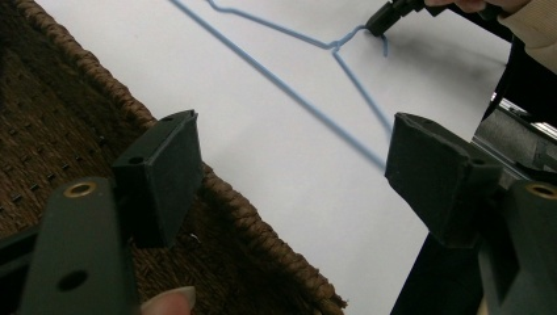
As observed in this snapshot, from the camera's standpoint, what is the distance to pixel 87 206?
0.067 m

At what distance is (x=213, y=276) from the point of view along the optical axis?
0.196 meters

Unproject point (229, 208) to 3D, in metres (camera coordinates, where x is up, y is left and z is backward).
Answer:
(-0.018, 0.018, -0.104)

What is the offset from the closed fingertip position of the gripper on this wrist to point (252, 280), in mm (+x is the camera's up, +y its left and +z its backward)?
(-67, 18, -37)

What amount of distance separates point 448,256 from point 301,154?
198mm

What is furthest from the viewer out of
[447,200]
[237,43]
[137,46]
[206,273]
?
[237,43]

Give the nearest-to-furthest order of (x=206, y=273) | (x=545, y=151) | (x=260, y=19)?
(x=206, y=273) → (x=260, y=19) → (x=545, y=151)

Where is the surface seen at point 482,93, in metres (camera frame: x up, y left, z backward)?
(0.087, -0.278, -0.386)

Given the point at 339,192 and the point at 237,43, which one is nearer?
the point at 339,192

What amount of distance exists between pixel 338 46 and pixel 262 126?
0.570ft

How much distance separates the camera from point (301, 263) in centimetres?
9.8

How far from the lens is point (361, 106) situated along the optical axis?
321 millimetres

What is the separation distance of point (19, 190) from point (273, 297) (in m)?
0.195

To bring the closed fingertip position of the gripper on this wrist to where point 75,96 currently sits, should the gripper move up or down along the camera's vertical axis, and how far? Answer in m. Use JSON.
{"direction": "up", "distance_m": 0.036}

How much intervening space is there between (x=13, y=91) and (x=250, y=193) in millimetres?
214

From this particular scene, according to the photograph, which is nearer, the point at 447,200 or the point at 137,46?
the point at 447,200

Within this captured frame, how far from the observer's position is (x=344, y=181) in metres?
0.265

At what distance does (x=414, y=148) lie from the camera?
0.097 metres

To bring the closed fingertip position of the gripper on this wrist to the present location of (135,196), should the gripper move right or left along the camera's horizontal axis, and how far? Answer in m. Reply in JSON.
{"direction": "left", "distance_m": 0.043}

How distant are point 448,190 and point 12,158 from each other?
275mm

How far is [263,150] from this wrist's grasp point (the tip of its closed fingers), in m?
0.157

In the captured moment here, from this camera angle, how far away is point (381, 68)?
1.198ft

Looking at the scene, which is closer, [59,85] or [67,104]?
[59,85]

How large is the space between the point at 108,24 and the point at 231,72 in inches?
5.57

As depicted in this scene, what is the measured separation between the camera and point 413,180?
9.7 centimetres

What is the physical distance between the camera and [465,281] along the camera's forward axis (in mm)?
293

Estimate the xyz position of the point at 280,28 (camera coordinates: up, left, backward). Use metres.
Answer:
(0.165, -0.002, -0.363)
